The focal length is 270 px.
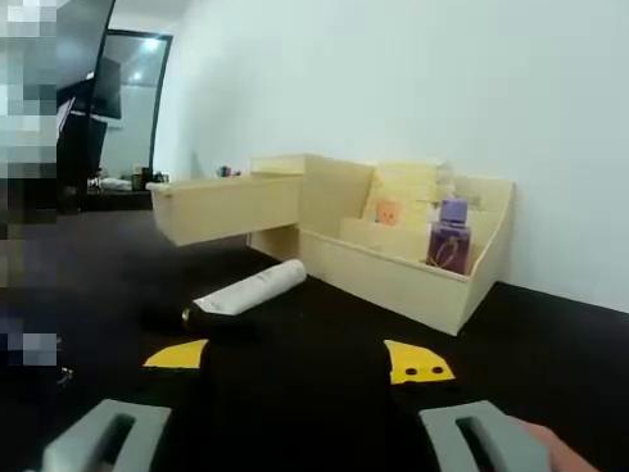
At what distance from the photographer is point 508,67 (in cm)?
26.8

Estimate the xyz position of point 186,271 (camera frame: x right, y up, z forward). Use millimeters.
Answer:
(-153, -44, 300)

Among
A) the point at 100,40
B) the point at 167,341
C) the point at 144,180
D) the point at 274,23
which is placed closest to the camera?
the point at 167,341

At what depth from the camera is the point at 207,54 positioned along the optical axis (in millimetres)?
1091

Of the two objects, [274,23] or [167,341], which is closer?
[167,341]

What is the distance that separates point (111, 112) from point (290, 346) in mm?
1444

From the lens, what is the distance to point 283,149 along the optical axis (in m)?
0.69

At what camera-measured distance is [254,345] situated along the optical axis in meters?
0.18

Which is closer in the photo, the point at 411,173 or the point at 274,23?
the point at 411,173

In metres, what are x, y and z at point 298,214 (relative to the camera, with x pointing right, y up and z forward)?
(-0.020, 0.026, 0.334)

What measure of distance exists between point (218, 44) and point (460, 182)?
48.56 inches

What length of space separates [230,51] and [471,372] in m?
1.23

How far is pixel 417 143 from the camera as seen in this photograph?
415 mm

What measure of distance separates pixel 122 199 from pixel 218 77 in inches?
30.39

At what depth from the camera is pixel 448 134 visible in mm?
371

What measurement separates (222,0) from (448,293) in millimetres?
1628

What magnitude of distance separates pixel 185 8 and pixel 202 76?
1.40 metres

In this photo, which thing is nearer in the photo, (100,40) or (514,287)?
(514,287)

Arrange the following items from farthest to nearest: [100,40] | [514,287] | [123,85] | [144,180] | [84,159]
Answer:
[123,85] > [144,180] > [84,159] > [100,40] > [514,287]

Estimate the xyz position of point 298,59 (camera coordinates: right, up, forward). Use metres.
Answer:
(-0.037, 0.462, 0.603)

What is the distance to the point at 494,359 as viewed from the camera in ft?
0.52

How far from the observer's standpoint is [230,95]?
90.1 cm

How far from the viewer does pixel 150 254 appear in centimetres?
33.8
